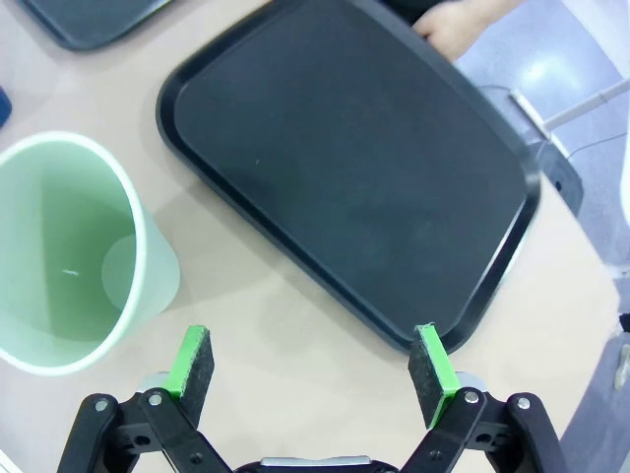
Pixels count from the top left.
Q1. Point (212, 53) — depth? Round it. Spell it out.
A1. Twenty-eight centimetres

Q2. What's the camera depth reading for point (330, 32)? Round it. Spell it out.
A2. Thirty-one centimetres

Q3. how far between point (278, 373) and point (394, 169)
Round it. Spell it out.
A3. Twenty centimetres

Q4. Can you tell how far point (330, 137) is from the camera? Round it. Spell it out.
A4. Thirty centimetres

